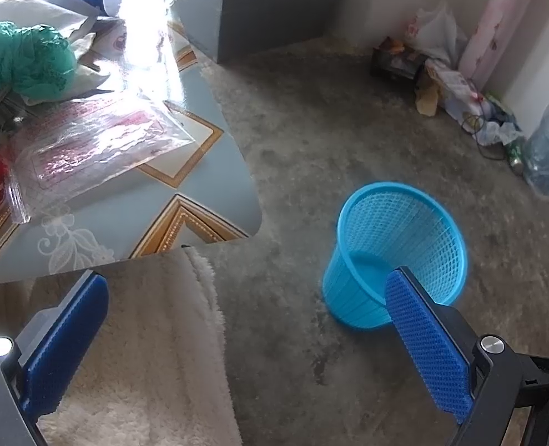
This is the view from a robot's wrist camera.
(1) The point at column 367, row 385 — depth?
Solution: 0.612 metres
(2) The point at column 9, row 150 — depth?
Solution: 0.196 metres
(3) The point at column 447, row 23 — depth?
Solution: 1.147 metres
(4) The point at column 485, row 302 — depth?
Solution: 0.754 metres
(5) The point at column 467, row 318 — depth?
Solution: 0.724 metres
